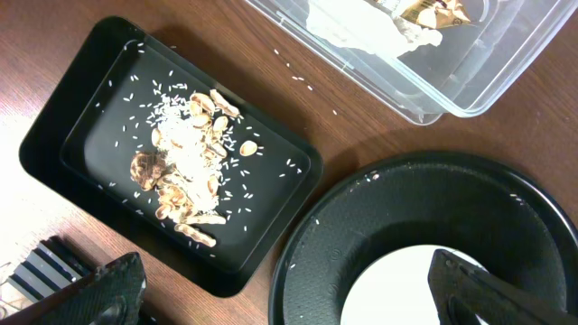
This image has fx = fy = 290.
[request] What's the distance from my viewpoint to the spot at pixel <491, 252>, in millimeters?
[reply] approx. 340 millimeters
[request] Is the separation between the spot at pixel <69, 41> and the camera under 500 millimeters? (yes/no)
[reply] yes
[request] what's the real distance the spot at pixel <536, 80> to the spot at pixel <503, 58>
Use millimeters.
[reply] approx. 126 millimeters
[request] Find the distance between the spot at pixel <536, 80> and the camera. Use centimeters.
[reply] approx. 33.2 centimeters
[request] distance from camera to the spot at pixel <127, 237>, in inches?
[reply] approx. 12.0 inches
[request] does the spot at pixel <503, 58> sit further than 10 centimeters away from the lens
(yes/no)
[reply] yes
